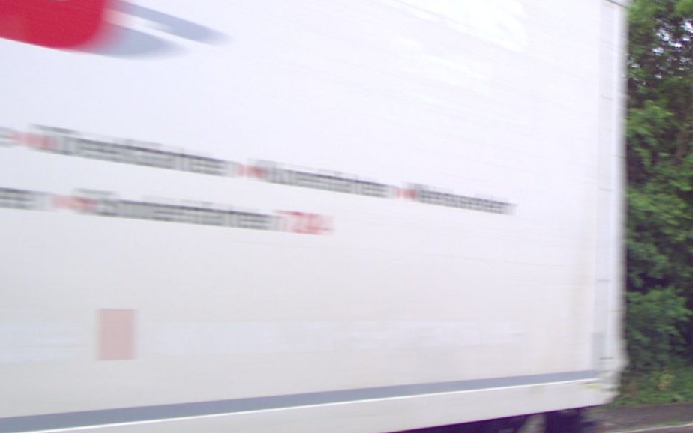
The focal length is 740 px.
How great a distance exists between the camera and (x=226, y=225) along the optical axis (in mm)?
3060

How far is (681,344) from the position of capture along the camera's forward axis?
523 inches

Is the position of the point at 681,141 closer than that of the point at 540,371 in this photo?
No

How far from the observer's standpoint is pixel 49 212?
106 inches

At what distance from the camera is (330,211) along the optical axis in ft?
10.9

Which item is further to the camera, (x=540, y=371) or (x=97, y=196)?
(x=540, y=371)

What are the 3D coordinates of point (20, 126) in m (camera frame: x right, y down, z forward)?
(-1.06, -0.27, 2.68)

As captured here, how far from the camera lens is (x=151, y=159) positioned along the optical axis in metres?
2.91

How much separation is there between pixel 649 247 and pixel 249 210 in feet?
31.2

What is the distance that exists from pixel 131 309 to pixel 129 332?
0.08 m

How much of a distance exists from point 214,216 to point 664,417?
24.6 feet

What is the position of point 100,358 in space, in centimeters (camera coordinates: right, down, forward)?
(-86, 49, 273)

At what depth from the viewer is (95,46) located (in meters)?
2.84

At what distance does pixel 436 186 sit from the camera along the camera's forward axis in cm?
365

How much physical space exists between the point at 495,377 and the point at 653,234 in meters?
8.53

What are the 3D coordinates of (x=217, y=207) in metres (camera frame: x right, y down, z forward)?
(-0.48, -0.03, 2.96)

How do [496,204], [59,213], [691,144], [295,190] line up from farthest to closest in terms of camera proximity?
[691,144] → [496,204] → [295,190] → [59,213]

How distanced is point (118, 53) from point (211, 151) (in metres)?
0.46

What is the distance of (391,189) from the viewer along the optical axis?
3398 mm

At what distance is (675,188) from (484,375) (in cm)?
941

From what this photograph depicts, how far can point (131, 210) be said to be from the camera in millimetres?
2849

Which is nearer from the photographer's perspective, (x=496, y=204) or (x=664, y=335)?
(x=496, y=204)

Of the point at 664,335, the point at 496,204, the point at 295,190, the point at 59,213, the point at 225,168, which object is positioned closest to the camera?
the point at 59,213
